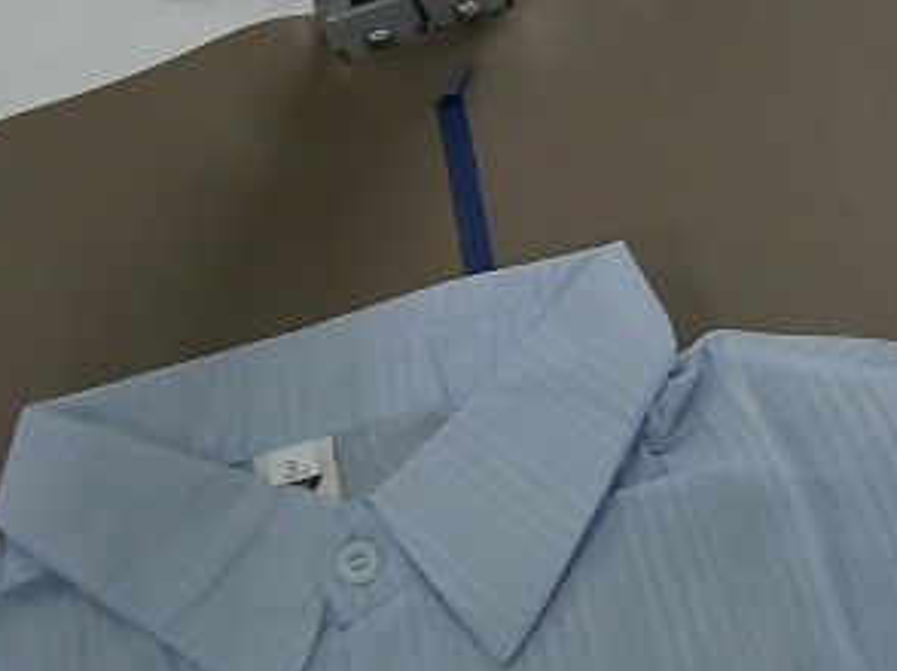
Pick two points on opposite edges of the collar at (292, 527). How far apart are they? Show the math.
Real size ≈ 17.1 cm
Edge pixels: (83, 590), (638, 425)
Apparent size = √((638 - 83)² + (590 - 425)²) = 579 px
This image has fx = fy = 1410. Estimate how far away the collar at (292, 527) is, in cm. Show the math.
Depth = focal length · real size / apparent size = 1410 · 17.1 / 579 = 41.6 cm
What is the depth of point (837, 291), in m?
0.405
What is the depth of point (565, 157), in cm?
45.4
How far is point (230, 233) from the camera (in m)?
0.475
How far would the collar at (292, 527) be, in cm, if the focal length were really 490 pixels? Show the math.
Depth = focal length · real size / apparent size = 490 · 17.1 / 579 = 14.5 cm
